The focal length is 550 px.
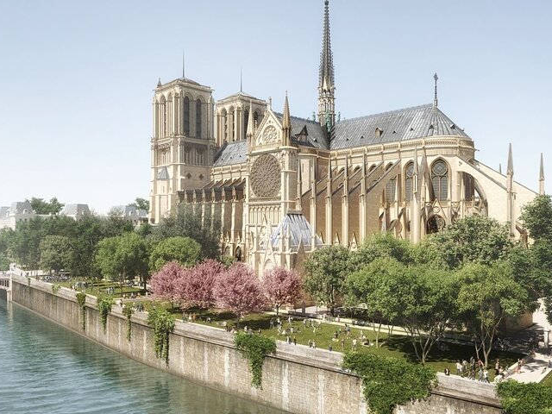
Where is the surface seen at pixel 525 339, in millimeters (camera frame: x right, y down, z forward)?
(18569, 9847, 40811)

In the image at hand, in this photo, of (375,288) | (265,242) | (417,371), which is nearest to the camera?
(417,371)

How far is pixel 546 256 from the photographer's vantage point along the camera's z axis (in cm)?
3573

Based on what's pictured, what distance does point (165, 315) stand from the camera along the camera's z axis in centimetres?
4949

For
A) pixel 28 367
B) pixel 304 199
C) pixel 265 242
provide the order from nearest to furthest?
pixel 28 367, pixel 265 242, pixel 304 199

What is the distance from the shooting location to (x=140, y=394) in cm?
4360

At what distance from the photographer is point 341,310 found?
179 feet

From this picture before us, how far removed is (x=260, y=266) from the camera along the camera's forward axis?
58.8 m

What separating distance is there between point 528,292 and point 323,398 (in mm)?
15180

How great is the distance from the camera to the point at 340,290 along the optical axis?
4944cm

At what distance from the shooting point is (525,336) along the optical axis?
41.6m

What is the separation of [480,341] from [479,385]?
1060 centimetres

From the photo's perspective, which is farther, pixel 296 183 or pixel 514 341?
pixel 296 183

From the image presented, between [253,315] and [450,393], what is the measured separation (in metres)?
26.4

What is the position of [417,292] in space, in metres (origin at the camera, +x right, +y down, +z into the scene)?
(9.09, 5.50, 35.29)

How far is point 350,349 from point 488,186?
3219cm

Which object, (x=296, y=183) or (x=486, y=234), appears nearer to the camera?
(x=486, y=234)

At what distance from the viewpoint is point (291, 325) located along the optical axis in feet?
152

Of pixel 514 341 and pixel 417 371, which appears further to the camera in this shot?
pixel 514 341

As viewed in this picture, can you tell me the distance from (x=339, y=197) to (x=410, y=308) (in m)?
35.8

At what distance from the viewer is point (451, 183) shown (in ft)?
217

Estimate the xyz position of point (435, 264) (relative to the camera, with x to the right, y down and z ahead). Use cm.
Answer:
(1280, 461, 4425)

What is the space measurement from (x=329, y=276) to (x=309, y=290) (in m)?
2.82
